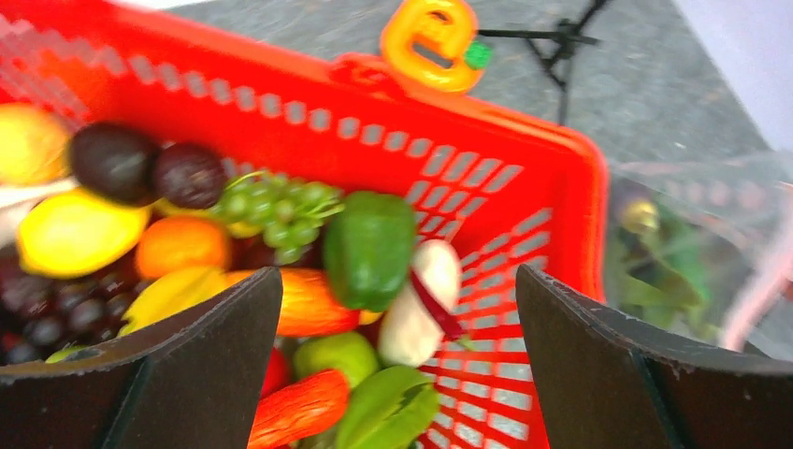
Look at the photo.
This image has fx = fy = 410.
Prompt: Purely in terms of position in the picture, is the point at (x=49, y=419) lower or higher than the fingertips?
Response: Lower

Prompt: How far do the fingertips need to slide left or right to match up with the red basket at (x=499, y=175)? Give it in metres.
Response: Right by 0.068 meters

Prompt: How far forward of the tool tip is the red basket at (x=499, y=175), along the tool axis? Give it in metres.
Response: 0.117 meters

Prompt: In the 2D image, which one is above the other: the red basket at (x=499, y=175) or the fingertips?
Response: The red basket at (x=499, y=175)

